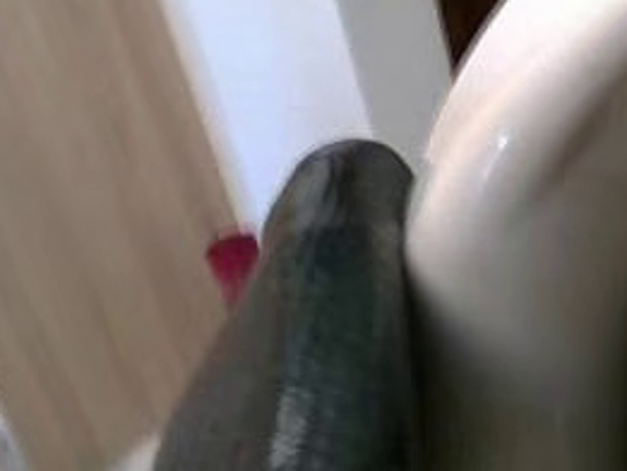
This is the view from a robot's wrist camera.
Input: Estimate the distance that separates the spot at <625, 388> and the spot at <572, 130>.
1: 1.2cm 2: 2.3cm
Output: 2: 2.3cm
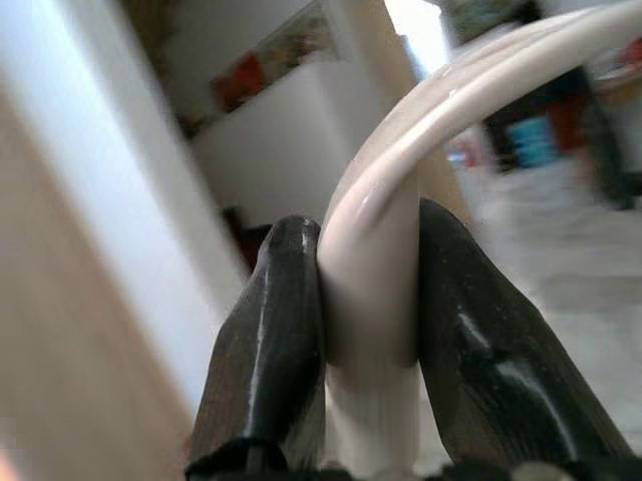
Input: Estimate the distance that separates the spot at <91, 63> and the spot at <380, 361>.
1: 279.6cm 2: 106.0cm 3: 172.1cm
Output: 2: 106.0cm
